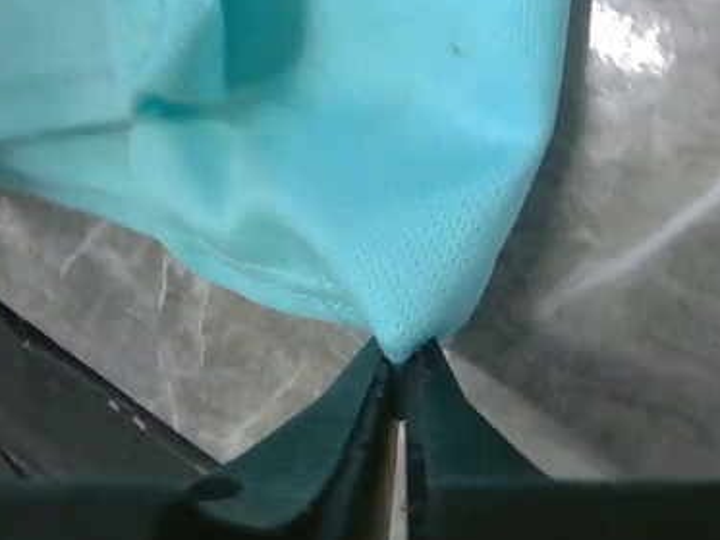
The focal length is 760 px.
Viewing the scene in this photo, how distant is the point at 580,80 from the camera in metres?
0.118

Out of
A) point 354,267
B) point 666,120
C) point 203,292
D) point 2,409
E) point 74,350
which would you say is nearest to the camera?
point 666,120

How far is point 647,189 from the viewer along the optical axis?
119 millimetres

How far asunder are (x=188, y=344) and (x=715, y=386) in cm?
13.8

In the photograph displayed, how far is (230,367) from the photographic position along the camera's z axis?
0.205 meters

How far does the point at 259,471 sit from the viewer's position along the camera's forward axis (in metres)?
0.082

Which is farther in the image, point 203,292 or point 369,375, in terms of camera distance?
point 203,292

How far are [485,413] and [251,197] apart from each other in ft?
0.216

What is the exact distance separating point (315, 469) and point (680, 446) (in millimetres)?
83

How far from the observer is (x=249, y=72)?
0.494 feet

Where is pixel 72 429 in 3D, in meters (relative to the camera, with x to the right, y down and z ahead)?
(-0.097, 0.054, 0.268)

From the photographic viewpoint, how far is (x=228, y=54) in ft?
0.496

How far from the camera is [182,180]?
159 millimetres

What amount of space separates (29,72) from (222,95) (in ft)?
0.187

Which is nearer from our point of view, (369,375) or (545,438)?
(369,375)

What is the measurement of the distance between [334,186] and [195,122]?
39mm

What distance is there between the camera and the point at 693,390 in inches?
5.06

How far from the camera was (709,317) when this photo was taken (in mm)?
121

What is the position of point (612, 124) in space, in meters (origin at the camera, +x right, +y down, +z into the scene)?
(0.040, -0.023, 0.117)

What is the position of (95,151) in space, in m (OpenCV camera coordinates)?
(-0.063, -0.028, 0.186)

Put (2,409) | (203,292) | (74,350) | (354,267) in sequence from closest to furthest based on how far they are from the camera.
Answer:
(354,267), (203,292), (74,350), (2,409)

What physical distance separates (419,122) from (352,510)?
69mm

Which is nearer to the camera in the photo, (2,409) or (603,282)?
(603,282)
